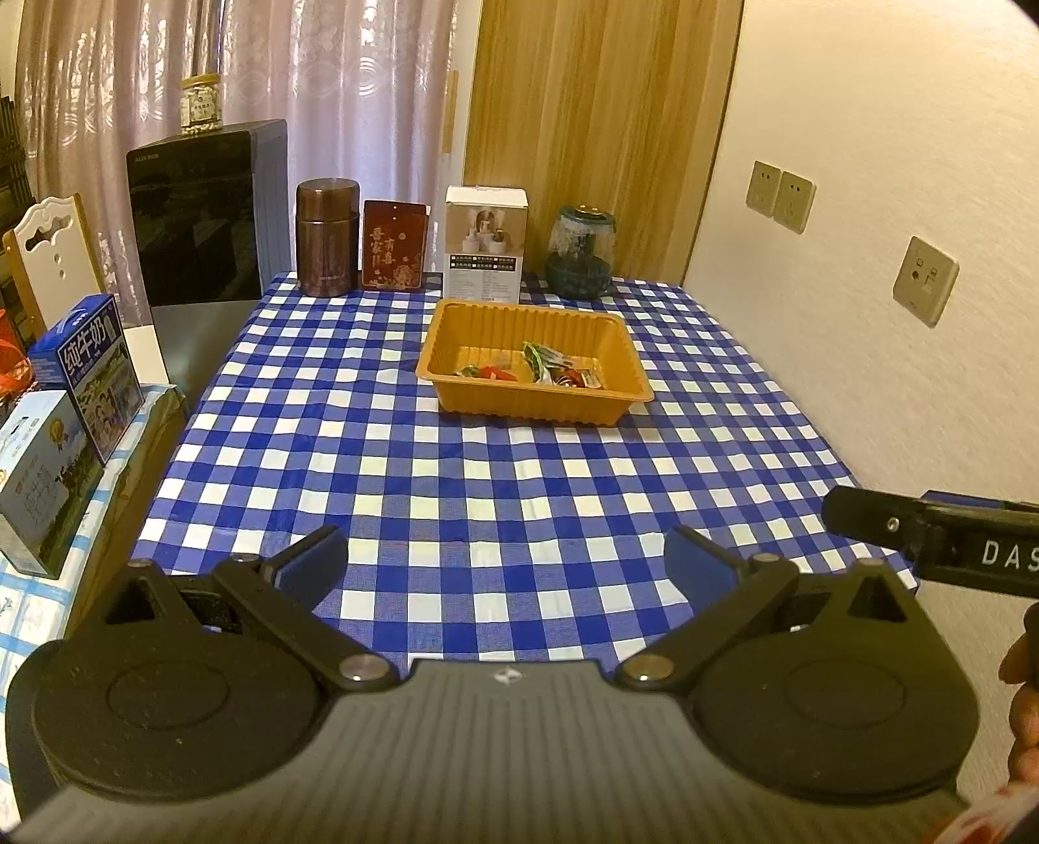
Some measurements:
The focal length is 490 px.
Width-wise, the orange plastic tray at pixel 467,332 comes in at 27.5cm.
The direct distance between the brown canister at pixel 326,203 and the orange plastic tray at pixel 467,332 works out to 32.4cm.
